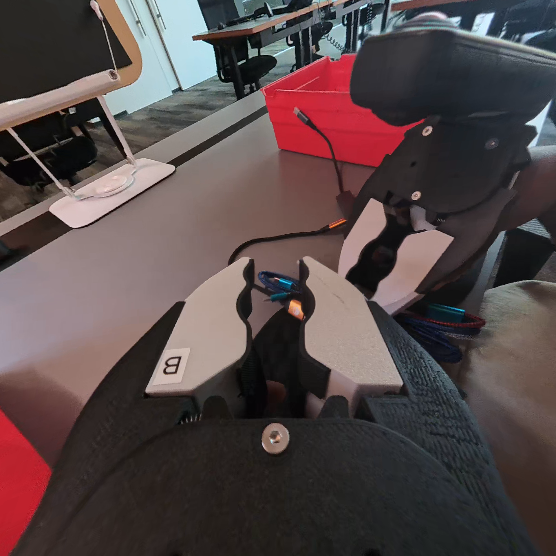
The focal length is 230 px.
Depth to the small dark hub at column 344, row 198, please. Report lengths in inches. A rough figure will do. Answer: Approx. 13 inches.
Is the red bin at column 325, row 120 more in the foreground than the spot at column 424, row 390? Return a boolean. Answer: False
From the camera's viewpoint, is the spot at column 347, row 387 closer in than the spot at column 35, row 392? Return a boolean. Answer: True
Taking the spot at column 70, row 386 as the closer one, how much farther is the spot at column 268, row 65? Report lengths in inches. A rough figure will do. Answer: Approx. 88 inches.
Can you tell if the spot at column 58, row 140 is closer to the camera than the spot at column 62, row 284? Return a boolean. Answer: False
